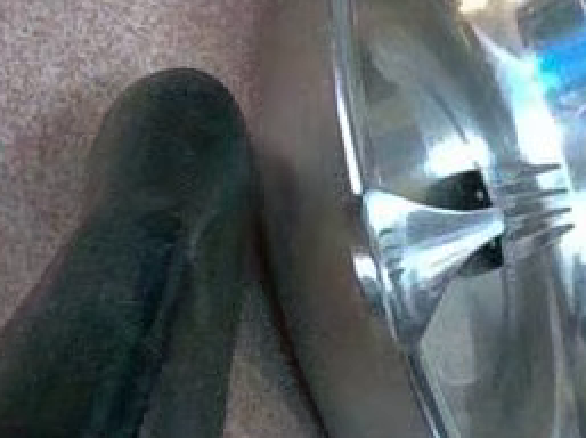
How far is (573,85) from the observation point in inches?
8.59

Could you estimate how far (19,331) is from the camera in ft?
0.23

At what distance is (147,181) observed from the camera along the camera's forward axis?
86mm

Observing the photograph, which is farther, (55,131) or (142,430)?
(55,131)

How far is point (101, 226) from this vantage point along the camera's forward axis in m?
0.08

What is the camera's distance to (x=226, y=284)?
90 mm

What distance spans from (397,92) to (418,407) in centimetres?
9.6

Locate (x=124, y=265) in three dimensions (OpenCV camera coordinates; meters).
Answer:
(-0.013, 0.003, 0.073)

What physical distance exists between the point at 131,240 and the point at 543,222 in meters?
0.16

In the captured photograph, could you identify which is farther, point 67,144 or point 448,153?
point 448,153

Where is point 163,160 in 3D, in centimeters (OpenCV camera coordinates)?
(-1.2, -0.6, 8.9)

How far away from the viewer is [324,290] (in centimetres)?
12.0

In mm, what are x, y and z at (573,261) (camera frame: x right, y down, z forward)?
(68, 10, 218)

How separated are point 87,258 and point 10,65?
0.04 meters

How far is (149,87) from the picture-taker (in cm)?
10.2

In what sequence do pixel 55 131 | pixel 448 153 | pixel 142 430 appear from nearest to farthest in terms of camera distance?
pixel 142 430
pixel 55 131
pixel 448 153

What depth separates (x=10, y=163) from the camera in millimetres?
106

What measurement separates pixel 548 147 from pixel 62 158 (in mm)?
142

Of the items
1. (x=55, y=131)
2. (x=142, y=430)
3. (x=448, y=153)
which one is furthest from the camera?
(x=448, y=153)

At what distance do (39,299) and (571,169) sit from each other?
173 millimetres

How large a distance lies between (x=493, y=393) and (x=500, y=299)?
0.02m

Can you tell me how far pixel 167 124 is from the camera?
0.10m

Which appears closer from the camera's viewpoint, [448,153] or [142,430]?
[142,430]
